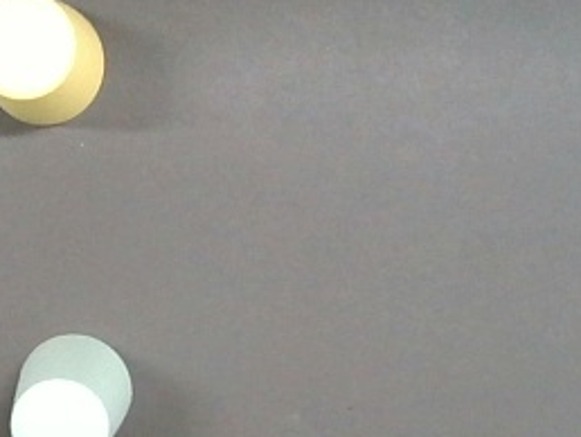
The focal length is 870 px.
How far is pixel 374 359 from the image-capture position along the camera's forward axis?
1.916ft

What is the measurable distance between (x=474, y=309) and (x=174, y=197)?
208 mm

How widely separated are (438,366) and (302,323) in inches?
3.70

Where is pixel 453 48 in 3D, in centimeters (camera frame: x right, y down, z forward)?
(9.8, -10.4, 57.9)

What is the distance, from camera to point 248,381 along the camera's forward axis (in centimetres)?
57.4

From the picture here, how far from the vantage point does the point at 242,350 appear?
0.572m

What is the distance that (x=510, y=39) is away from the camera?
58.4 cm

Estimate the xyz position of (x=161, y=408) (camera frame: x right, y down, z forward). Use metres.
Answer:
(-0.086, 0.126, 0.567)

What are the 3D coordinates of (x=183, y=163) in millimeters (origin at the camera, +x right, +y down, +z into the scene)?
(-69, -35, 560)

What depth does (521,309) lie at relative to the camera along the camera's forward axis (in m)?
0.595

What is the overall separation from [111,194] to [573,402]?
13.14 inches

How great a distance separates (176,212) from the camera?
1.841 ft

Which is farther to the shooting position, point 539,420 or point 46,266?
point 539,420

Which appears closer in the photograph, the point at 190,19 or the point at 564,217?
the point at 190,19

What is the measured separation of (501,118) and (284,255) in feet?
0.523

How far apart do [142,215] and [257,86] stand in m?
0.108

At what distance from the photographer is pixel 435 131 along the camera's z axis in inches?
22.86

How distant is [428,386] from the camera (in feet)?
1.936

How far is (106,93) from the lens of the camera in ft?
1.808

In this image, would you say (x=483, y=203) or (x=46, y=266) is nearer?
(x=46, y=266)

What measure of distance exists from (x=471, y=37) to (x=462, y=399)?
0.232 meters
